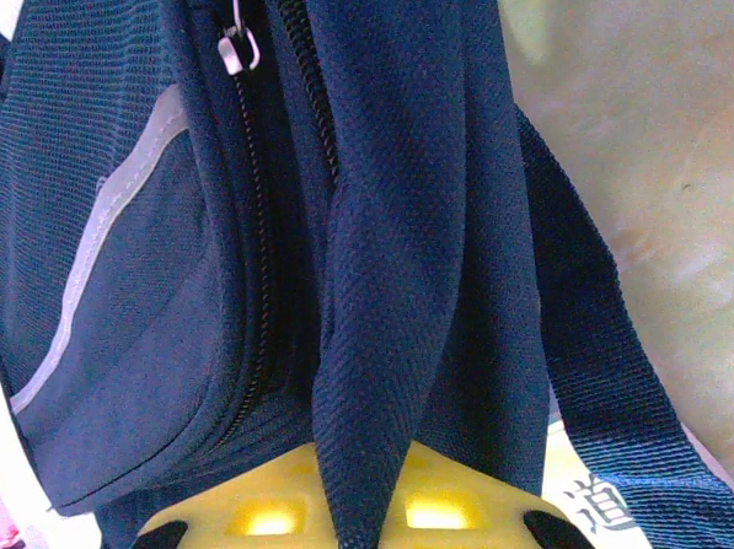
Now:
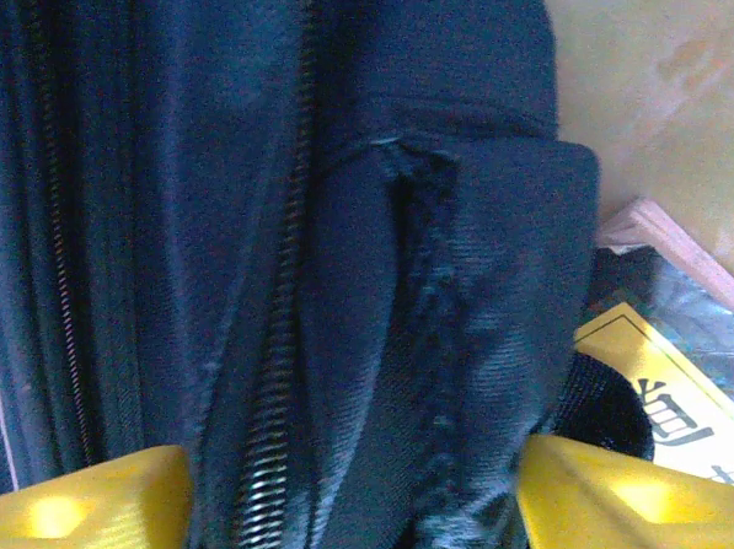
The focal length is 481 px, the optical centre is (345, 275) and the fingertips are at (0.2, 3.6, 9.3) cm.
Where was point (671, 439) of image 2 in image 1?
[613, 524]
